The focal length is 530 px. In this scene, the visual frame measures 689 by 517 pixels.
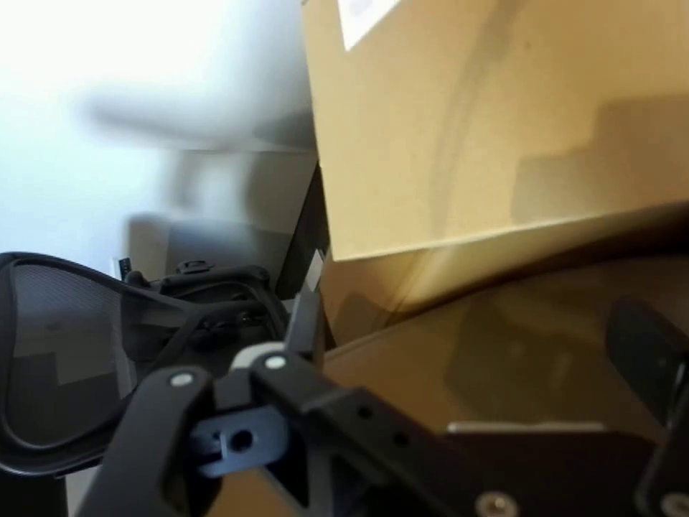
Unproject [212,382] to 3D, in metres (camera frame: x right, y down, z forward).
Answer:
(-0.027, 0.026, 0.112)

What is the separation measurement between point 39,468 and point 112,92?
1.009m

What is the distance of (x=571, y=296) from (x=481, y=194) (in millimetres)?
138

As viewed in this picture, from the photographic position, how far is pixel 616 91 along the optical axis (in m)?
0.149

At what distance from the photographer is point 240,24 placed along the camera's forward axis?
141.3 cm

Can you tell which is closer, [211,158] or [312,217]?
[211,158]

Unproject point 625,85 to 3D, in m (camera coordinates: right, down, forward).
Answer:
(0.080, -0.049, 0.146)

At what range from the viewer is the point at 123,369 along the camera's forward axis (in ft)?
3.451

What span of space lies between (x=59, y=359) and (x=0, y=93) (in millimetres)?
777

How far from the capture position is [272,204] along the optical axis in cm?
205.9

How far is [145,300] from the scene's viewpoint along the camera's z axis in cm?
117.6

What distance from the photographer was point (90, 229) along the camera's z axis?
71.24 inches

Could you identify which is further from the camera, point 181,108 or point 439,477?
point 181,108

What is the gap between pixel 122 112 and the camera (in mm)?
1515

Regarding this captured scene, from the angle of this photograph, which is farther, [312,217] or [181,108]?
[312,217]

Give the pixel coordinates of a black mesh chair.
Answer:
(66, 359)

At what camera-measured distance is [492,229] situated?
200 millimetres

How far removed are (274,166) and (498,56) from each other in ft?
5.823
